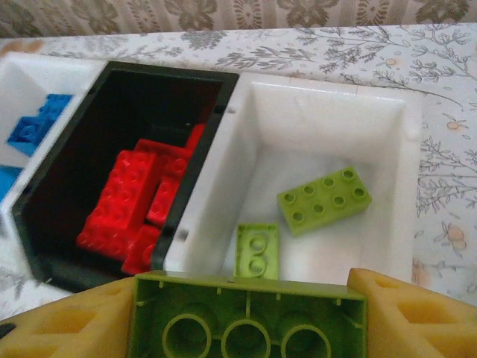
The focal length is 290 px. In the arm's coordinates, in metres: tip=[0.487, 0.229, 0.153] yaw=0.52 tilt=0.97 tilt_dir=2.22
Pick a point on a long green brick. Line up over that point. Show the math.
Long green brick: pixel (325, 199)
Where the gripper would land: (244, 289)
Error right in the image ≈ 0.043 m
Error up in the image ≈ 0.078 m
Image right, in the arm's axes = (cos(yaw), sin(yaw)) = (cos(0.52), sin(0.52)) = (0.868, 0.497)
Image up, in the arm's axes = (-sin(yaw), cos(yaw)) = (-0.497, 0.868)
Move = error right × image right + error up × image up = 0.043 × (0.868, 0.497) + 0.078 × (-0.497, 0.868) = (-0.001, 0.089) m
New position = tip + move = (0.487, 0.229) + (-0.001, 0.089) = (0.486, 0.318) m
Distance to move = √((-0.001)² + 0.089²) = 0.089 m
Lined up before the move (within 0.02 m)? 0.089 ≥ 0.02, so no
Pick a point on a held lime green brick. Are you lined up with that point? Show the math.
Held lime green brick: pixel (242, 328)
Where the gripper would land: (244, 289)
Error right in the image ≈ 0.001 m
Error up in the image ≈ -0.012 m
Image right, in the arm's axes = (cos(yaw), sin(yaw)) = (cos(0.52), sin(0.52)) = (0.868, 0.497)
Image up, in the arm's axes = (-sin(yaw), cos(yaw)) = (-0.497, 0.868)
Move = error right × image right + error up × image up = 0.001 × (0.868, 0.497) + (-0.012) × (-0.497, 0.868) = (0.007, -0.010) m
New position = tip + move = (0.487, 0.229) + (0.007, -0.010) = (0.494, 0.219) m
Distance to move = √(0.007² + (-0.010)²) = 0.012 m
Lined up (within 0.02 m)? 0.012 < 0.02, so yes
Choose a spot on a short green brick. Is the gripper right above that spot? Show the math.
Short green brick: pixel (257, 249)
Where the gripper would land: (244, 289)
Error right in the image ≈ -0.010 m (measured parallel to the ground, though from here the point appears right of the landing spot)
Error up in the image ≈ 0.046 m
Image right, in the arm's axes = (cos(yaw), sin(yaw)) = (cos(0.52), sin(0.52)) = (0.868, 0.497)
Image up, in the arm's axes = (-sin(yaw), cos(yaw)) = (-0.497, 0.868)
Move = error right × image right + error up × image up = -0.010 × (0.868, 0.497) + 0.046 × (-0.497, 0.868) = (-0.032, 0.035) m
New position = tip + move = (0.487, 0.229) + (-0.032, 0.035) = (0.455, 0.264) m
Distance to move = √((-0.032)² + 0.035²) = 0.047 m
Lined up (within 0.02 m)? 0.047 ≥ 0.02, so no
